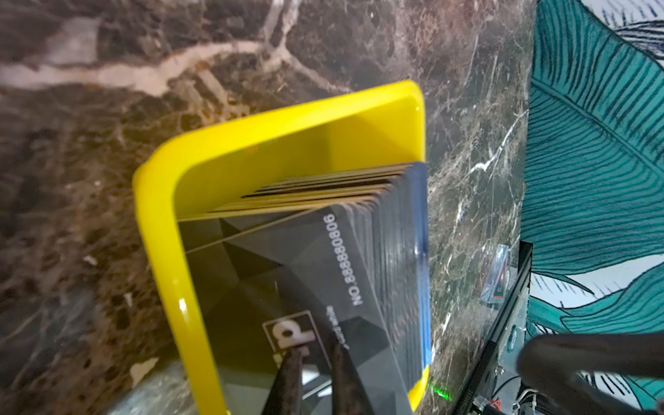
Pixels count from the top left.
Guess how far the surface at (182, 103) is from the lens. around 8.7 cm
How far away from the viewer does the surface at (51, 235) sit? around 7.0 cm
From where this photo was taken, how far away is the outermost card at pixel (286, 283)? around 9.0 cm
